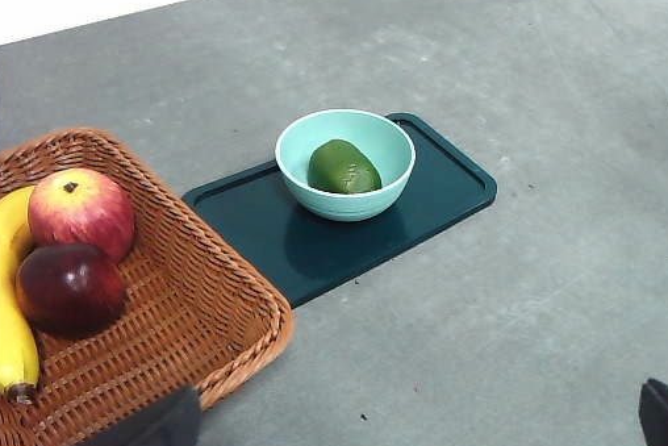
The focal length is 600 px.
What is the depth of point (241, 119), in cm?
64.0
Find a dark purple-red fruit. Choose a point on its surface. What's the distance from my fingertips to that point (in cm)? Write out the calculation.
Where the fingertips would meet: pixel (427, 399), depth ≈ 12.3 cm
Dark purple-red fruit: pixel (70, 287), depth ≈ 39.4 cm
Forward = object depth - fingertip depth = 39.4 - 12.3 = 27.1 cm
Right of the fingertips ≈ -23.2 cm
Down from the fingertips ≈ -0.9 cm
Distance = √(forward² + right² + down²) = √(27.1² + (-23.2)² + (-0.9)²) = 35.7 cm
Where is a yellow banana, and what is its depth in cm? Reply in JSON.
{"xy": [12, 321], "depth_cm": 39.4}
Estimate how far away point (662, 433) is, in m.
0.111
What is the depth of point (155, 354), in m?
0.427
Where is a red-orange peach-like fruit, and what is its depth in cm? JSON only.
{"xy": [79, 212], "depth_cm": 42.6}
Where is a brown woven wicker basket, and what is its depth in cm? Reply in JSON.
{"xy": [191, 321], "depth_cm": 44.7}
